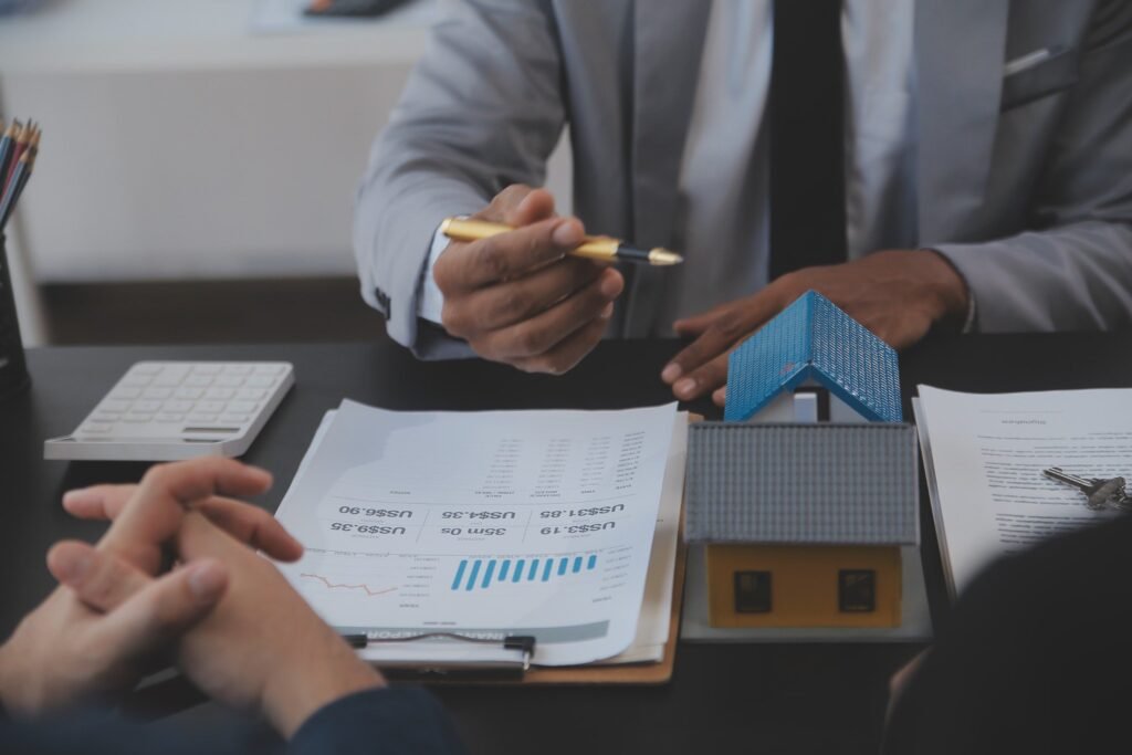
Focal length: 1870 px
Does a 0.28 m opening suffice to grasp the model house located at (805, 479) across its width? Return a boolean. true
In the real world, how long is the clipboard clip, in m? 0.096 m
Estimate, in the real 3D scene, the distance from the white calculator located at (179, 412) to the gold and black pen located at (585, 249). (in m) 0.287 m
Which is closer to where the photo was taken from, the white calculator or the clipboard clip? the clipboard clip
